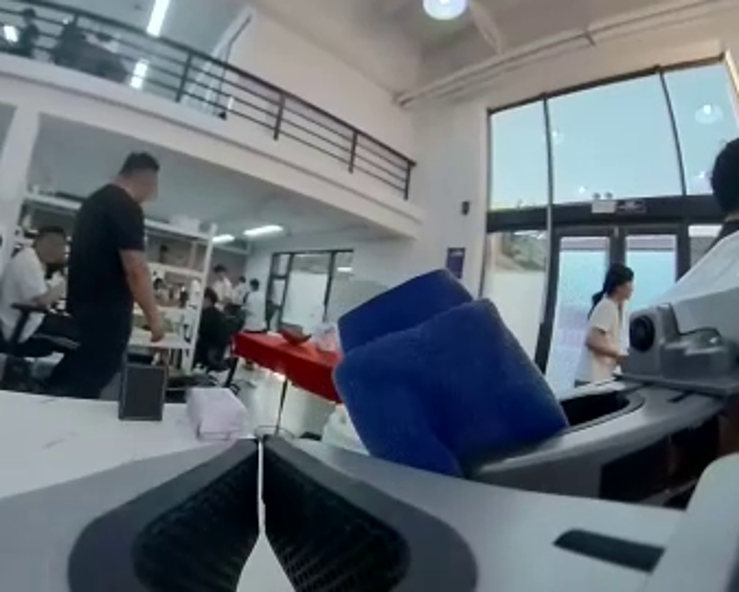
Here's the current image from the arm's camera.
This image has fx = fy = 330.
The spot at 393,82 and the spot at 273,158: which is further from the camera? Answer in a sentence.
=> Between the spot at 273,158 and the spot at 393,82, the one that lies farther from the camera is the spot at 393,82.
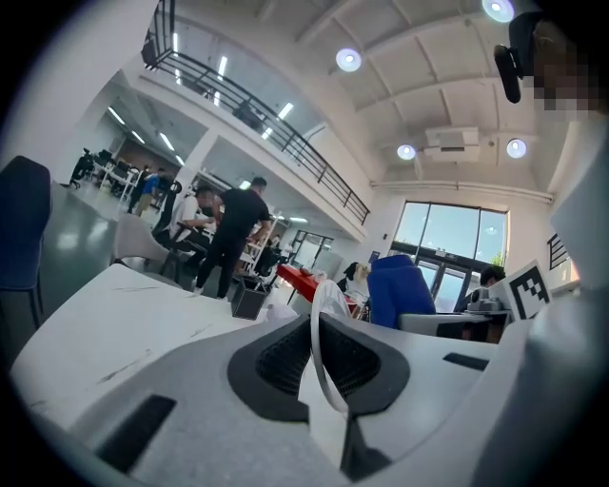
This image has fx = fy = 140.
The spot at 338,144 and the spot at 192,321: which is further from the camera? Answer in a sentence.
=> Between the spot at 192,321 and the spot at 338,144, the one that lies farther from the camera is the spot at 338,144.
